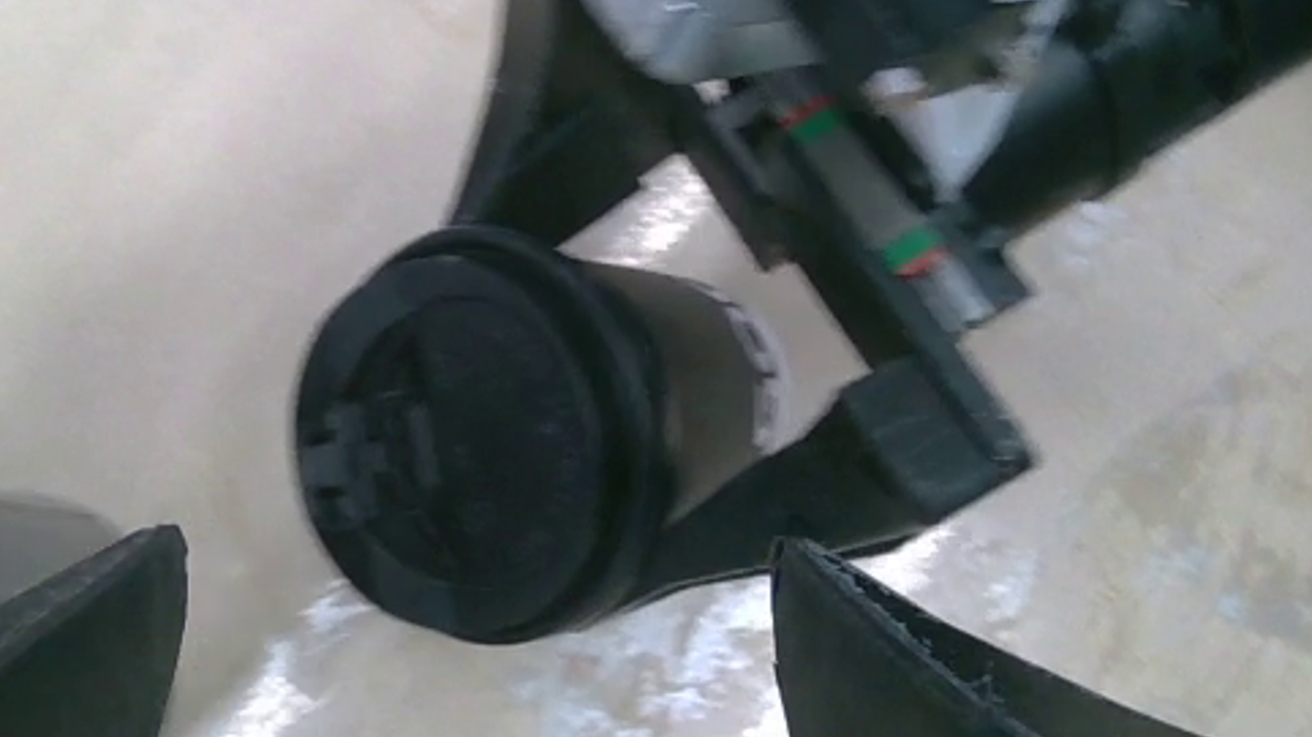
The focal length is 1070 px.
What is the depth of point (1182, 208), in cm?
35.5
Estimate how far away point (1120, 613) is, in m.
0.332
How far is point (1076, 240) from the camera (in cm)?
35.1
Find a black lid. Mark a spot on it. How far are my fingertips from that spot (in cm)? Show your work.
Where the fingertips would meet: at (473, 556), depth ~ 14.8 cm
Black lid: at (474, 439), depth ~ 21.7 cm
Ahead = object depth - fingertip depth = 21.7 - 14.8 = 6.9 cm
Right of the fingertips ~ -0.3 cm
Down from the fingertips ~ -1.3 cm
Distance = sqrt(ahead**2 + right**2 + down**2) = sqrt(6.9**2 + (-0.3)**2 + (-1.3)**2) = 7.0 cm
